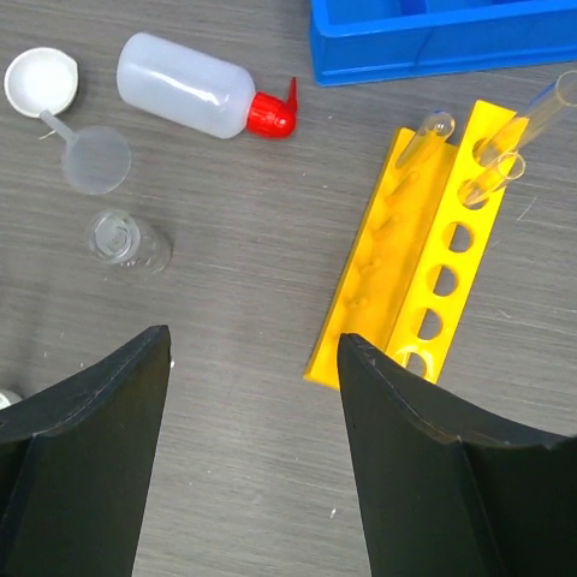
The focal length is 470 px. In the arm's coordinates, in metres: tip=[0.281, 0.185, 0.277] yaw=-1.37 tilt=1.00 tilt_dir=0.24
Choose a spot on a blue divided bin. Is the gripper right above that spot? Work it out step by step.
Blue divided bin: at (367, 41)
Where the gripper would land: (274, 345)
Error right in the picture ≈ 0.074 m
Error up in the picture ≈ 0.233 m
Picture right, in the arm's axes = (cos(yaw), sin(yaw)) = (cos(-1.37), sin(-1.37)) = (0.199, -0.980)
Picture up, in the arm's axes = (-sin(yaw), cos(yaw)) = (0.980, 0.199)
Move = error right × picture right + error up × picture up = 0.074 × (0.199, -0.980) + 0.233 × (0.980, 0.199) = (0.243, -0.026) m
Target = tip + move = (0.281, 0.185) + (0.243, -0.026) = (0.524, 0.159) m
Length of the move = √(0.243² + (-0.026)²) = 0.244 m
Lined up (within 0.02 m)? 0.244 ≥ 0.02, so no
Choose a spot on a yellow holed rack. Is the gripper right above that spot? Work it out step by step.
Yellow holed rack: at (415, 213)
Where the gripper would land: (274, 345)
Error right in the picture ≈ 0.120 m
Error up in the picture ≈ 0.111 m
Picture right, in the arm's axes = (cos(yaw), sin(yaw)) = (cos(-1.37), sin(-1.37)) = (0.199, -0.980)
Picture up, in the arm's axes = (-sin(yaw), cos(yaw)) = (0.980, 0.199)
Move = error right × picture right + error up × picture up = 0.120 × (0.199, -0.980) + 0.111 × (0.980, 0.199) = (0.133, -0.096) m
Target = tip + move = (0.281, 0.185) + (0.133, -0.096) = (0.414, 0.089) m
Length of the move = √(0.133² + (-0.096)²) = 0.164 m
Lined up (within 0.02 m)? 0.164 ≥ 0.02, so no
